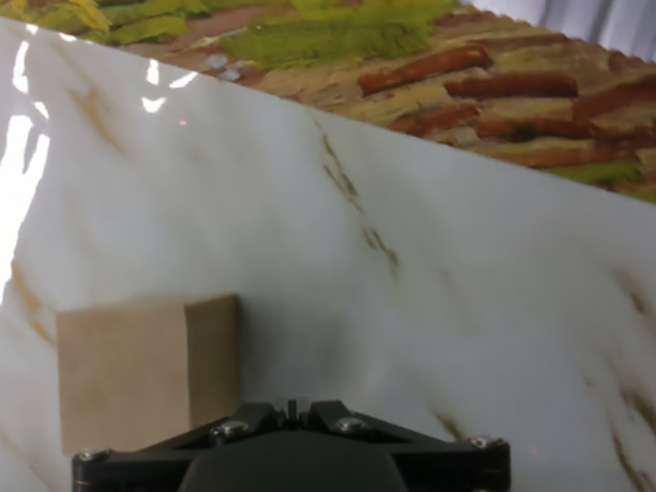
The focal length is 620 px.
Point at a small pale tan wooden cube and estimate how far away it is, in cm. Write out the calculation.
Position in the image: (145, 372)
Edge pixels: (59, 382), (239, 368)
Apparent size = √((239 − 59)² + (382 − 368)²) = 181 px
Real size ≈ 8.0 cm
Distance = focal length × real size / apparent size = 620 × 8.0 / 181 = 27.4 cm
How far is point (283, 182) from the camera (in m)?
0.30
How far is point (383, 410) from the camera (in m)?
0.29
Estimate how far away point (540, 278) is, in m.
0.27
